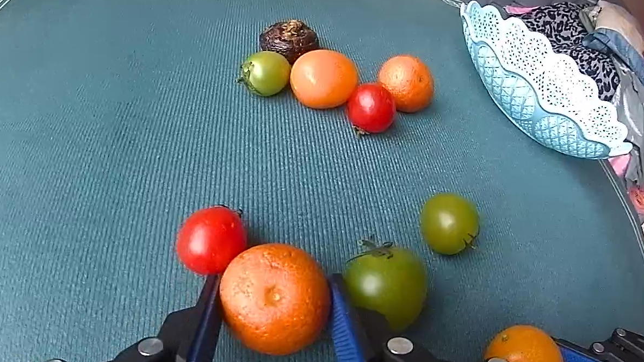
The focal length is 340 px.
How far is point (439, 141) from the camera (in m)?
0.201
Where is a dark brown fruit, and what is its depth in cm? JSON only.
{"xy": [289, 37], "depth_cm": 21.0}
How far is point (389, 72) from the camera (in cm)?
19.5
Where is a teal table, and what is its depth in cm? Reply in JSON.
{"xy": [58, 148], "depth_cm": 15.4}
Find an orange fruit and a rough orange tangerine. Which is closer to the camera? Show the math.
Orange fruit: pixel (323, 77), depth ≈ 18.1 cm
Rough orange tangerine: pixel (275, 298), depth ≈ 10.2 cm
Compare the depths: 10.2 < 18.1
Closer to the camera: rough orange tangerine
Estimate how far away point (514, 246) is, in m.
0.161
